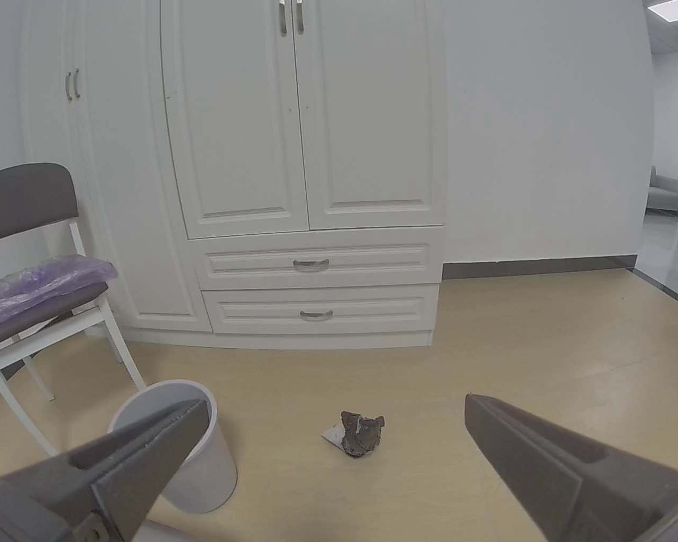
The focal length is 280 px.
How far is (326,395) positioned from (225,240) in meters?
0.56

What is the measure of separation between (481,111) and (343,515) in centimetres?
156.6

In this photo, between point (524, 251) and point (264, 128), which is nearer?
point (264, 128)

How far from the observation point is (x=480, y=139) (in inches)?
45.85

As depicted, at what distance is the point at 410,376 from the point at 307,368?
1.114ft

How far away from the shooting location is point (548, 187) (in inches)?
48.12

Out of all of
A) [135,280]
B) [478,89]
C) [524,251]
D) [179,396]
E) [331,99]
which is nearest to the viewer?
[179,396]

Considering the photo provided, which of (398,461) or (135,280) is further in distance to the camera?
(135,280)

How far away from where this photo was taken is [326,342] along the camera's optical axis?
95.7 centimetres

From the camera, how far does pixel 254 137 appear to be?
2.252 feet

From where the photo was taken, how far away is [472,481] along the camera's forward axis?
19.55 inches

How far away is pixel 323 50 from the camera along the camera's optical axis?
0.59 metres

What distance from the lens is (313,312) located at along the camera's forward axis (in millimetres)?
904

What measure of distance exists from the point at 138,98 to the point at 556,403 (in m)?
1.54

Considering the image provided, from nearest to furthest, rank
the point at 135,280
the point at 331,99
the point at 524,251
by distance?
1. the point at 331,99
2. the point at 135,280
3. the point at 524,251

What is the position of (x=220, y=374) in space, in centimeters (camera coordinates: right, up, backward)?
(-40.6, -35.8, -86.8)

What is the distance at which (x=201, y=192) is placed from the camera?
75.1cm

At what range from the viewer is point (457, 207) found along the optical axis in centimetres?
131.2

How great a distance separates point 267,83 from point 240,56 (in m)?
0.11

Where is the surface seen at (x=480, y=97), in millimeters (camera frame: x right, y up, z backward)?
(671, 810, -1083)

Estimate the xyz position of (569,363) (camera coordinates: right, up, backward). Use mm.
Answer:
(808, -328, -776)

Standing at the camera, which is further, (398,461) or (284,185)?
(284,185)

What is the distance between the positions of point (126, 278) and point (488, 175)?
166.9 centimetres
